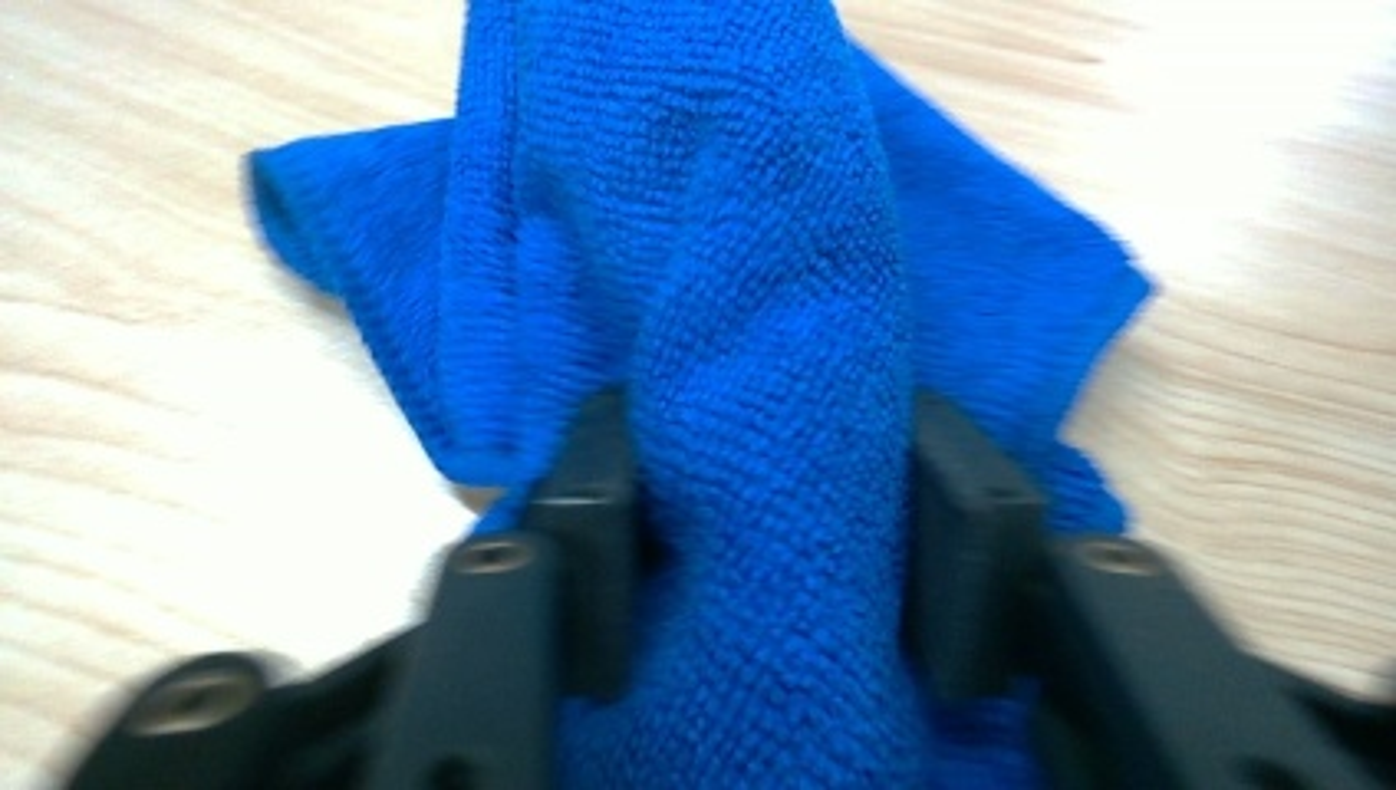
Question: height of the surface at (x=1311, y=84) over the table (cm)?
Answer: It's 0.0 centimeters up.

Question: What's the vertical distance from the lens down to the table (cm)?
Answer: It's 10.7 centimeters up.

